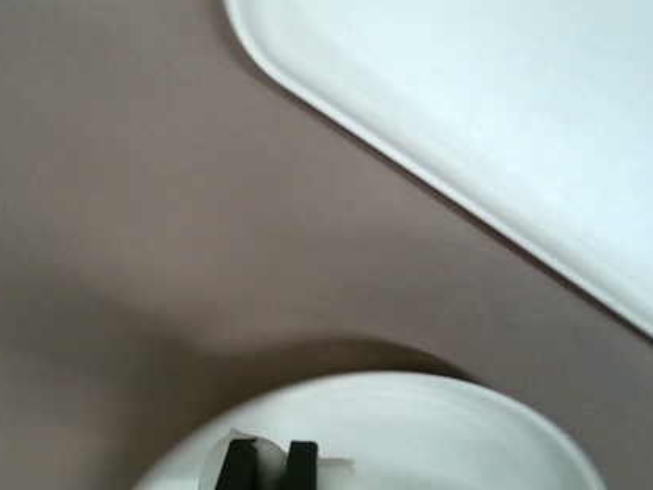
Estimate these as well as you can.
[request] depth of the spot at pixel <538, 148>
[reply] 0.212 m
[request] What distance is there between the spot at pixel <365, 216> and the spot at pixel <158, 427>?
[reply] 0.107 m
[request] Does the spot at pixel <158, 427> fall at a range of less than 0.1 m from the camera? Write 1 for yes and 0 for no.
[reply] 0
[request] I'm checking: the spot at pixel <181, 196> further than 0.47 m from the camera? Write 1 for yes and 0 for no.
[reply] 0
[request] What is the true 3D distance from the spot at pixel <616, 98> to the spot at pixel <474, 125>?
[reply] 0.051 m
